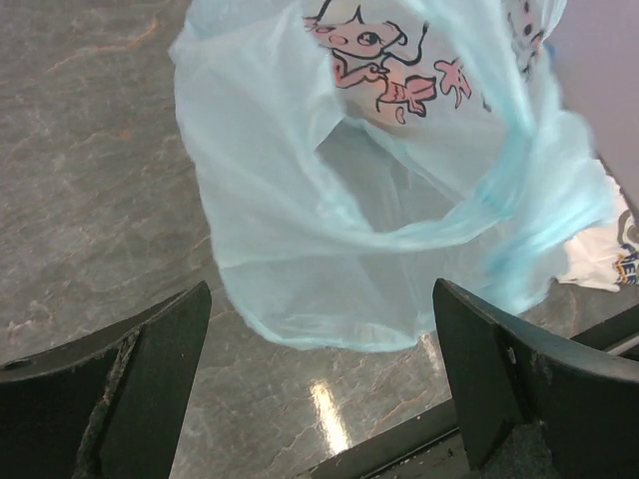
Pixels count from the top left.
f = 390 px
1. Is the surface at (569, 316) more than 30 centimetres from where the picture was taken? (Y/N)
Y
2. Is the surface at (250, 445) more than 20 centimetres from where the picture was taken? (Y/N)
Y
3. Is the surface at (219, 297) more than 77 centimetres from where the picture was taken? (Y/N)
N
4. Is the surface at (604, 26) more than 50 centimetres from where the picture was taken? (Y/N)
Y
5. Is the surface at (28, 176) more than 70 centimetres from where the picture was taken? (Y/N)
N
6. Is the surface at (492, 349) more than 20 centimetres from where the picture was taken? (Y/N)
N
